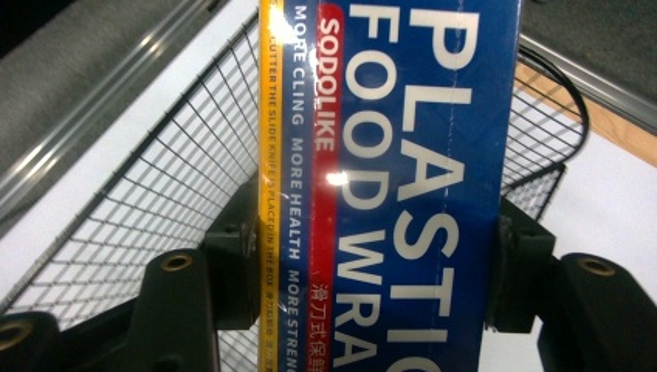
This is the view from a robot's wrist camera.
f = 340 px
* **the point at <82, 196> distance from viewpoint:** 31.7cm.
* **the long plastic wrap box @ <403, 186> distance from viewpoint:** 6.6cm.
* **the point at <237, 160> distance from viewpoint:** 32.7cm.
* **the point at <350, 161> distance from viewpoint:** 6.6cm.
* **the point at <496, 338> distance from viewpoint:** 29.3cm.
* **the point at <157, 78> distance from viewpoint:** 34.8cm.
